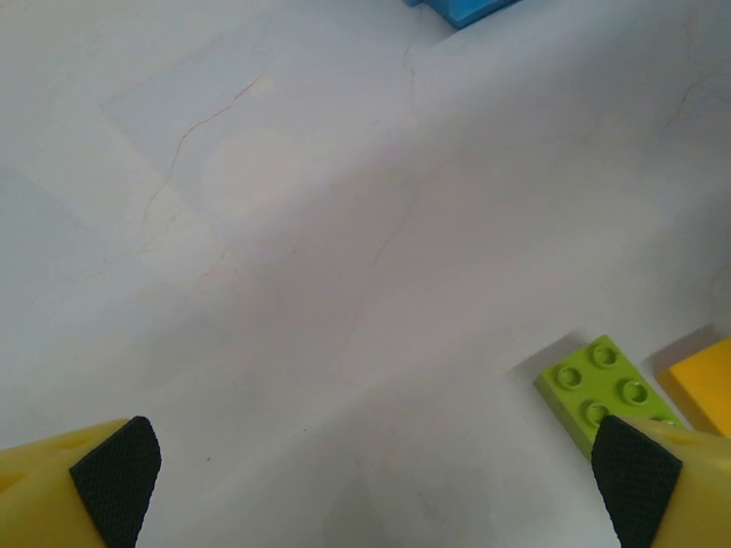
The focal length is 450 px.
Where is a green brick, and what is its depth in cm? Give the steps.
Location: (595, 383)
Opposite edges: (566, 430), (641, 375)
Span in pixels = sqrt((641 - 566)**2 + (430 - 375)**2) = 93 px
Physical span ~ 3.5 cm
Distance from the camera = focal length * physical span / span in pixels = 450 * 3.5 / 93 = 16.9 cm
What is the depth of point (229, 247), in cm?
25.2
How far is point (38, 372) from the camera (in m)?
0.238
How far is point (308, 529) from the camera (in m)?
0.182
